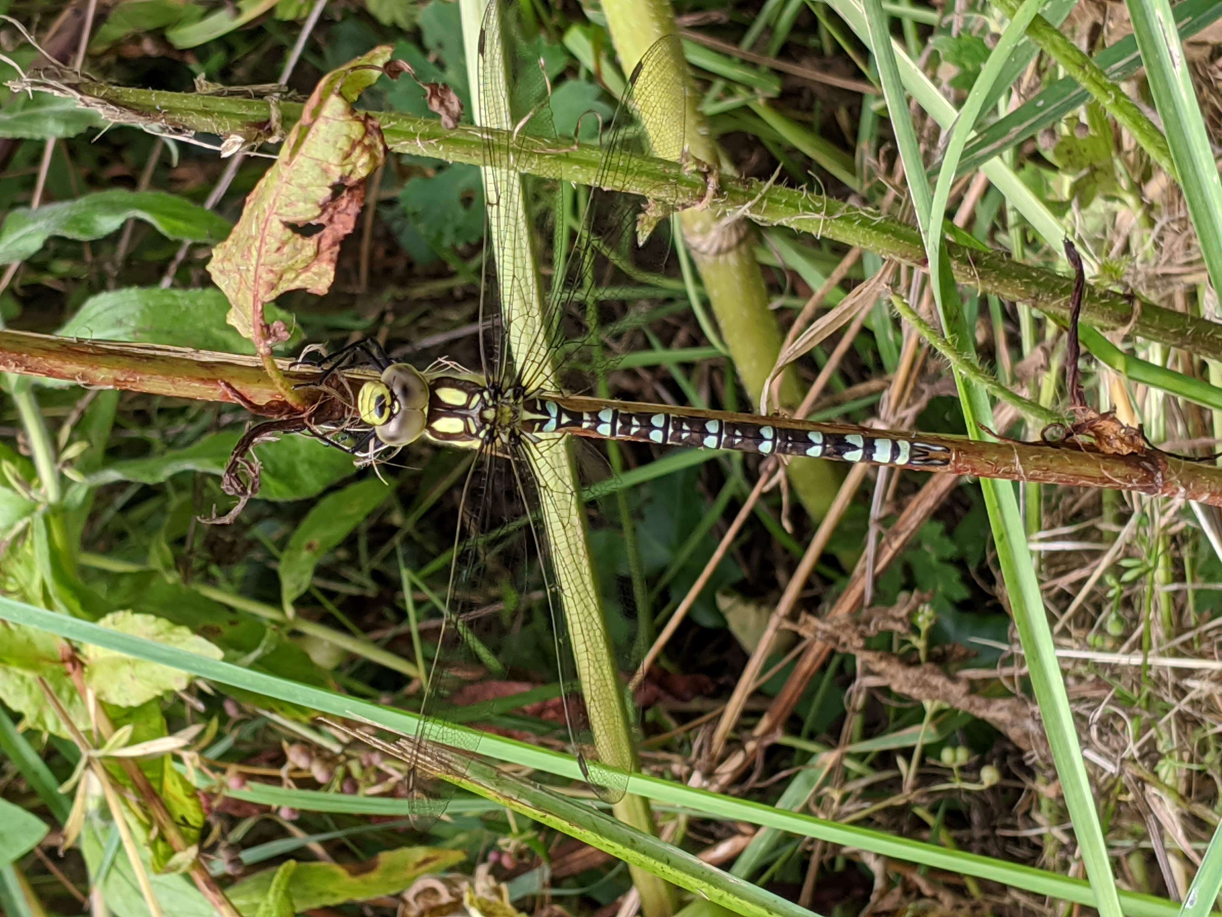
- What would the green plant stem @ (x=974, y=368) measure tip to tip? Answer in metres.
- approximately 0.027m
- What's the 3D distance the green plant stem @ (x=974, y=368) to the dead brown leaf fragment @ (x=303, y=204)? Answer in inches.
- approximately 3.5in
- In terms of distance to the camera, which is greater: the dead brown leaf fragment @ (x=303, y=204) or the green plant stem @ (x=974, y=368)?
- the green plant stem
